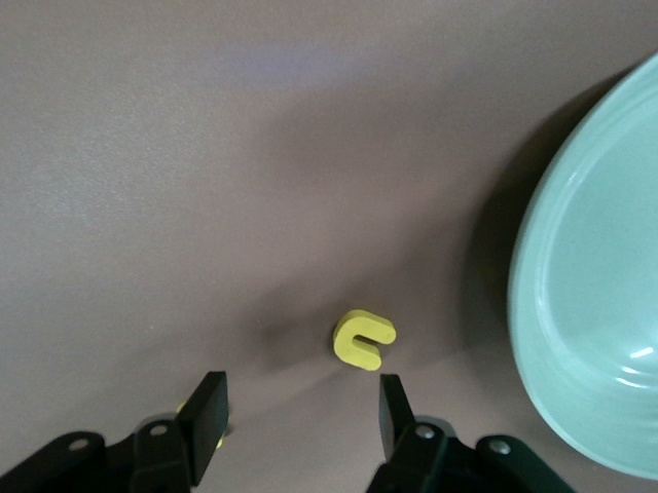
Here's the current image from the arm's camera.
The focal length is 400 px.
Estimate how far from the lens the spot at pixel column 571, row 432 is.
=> 0.173 metres
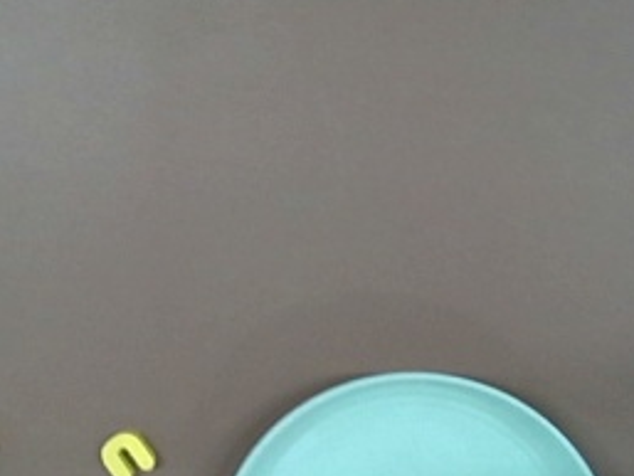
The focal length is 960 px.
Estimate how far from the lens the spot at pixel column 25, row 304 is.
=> 0.491 metres
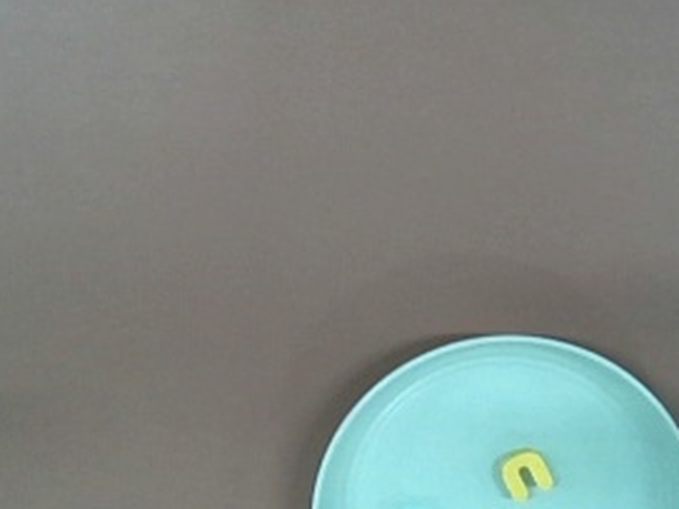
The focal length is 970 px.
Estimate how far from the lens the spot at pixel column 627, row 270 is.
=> 0.492 metres
